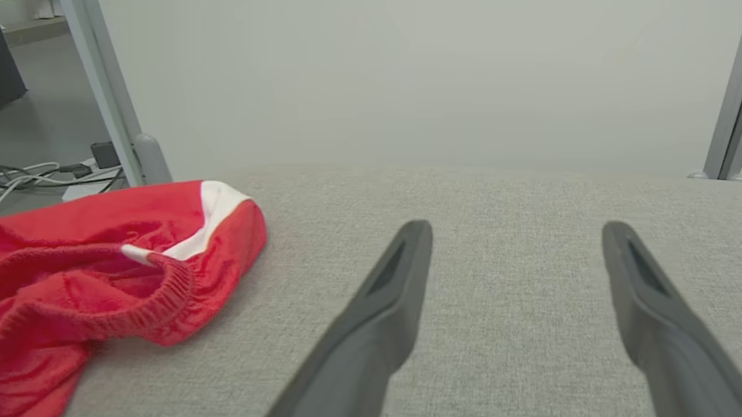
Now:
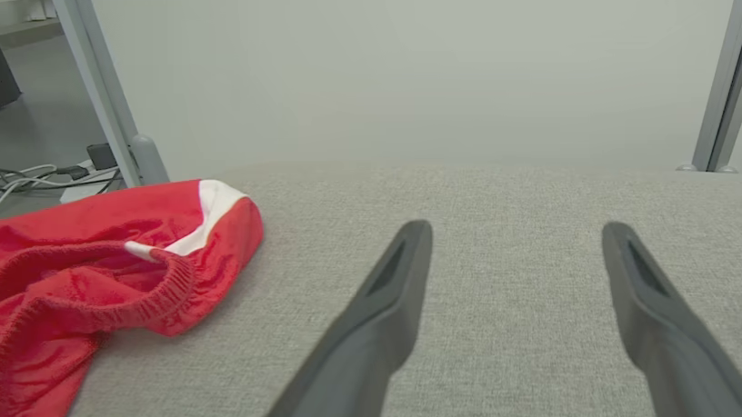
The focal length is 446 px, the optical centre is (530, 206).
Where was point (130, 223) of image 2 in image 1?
[128, 224]
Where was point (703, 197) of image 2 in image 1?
[722, 206]
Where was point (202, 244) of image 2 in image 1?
[202, 249]
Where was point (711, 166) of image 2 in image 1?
[723, 174]
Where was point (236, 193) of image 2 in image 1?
[239, 195]
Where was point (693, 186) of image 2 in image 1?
[710, 195]
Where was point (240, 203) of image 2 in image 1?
[243, 205]
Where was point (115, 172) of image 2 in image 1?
[118, 170]
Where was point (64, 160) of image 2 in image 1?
[67, 158]
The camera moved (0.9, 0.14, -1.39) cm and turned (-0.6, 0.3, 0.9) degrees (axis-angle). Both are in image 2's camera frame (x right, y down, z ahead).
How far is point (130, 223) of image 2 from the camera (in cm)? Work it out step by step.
In image 1: (128, 224)
Lens distortion: too large to triangulate
Depth ≈ 28.1 cm
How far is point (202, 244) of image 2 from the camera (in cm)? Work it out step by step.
In image 1: (202, 249)
Lens distortion: small
Without the rotation = (202, 249) rotated by (0.6, -0.3, -0.9) degrees = (199, 250)
Disparity in y = 250 − 244 = 6 px, too small to triangulate
Depth ≈ 27.5 cm
